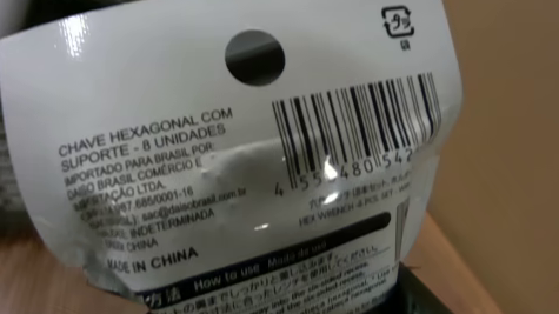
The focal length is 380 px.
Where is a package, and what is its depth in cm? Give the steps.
Position in the image: (231, 112)
Endpoints: (26, 204), (444, 138)
Apparent size = √((444 − 26)² + (204 − 138)²) = 423 px
True size ≈ 7.6 cm
Depth = focal length × true size / apparent size = 380 × 7.6 / 423 = 6.8 cm
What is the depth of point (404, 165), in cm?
7.2
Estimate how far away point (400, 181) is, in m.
0.072
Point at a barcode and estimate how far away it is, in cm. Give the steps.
Position in the image: (348, 124)
Endpoints: (351, 87), (367, 157)
Apparent size = √((367 − 351)² + (157 − 87)²) = 72 px
True size ≈ 1.3 cm
Depth = focal length × true size / apparent size = 380 × 1.3 / 72 = 6.9 cm
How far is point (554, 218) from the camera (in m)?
0.449
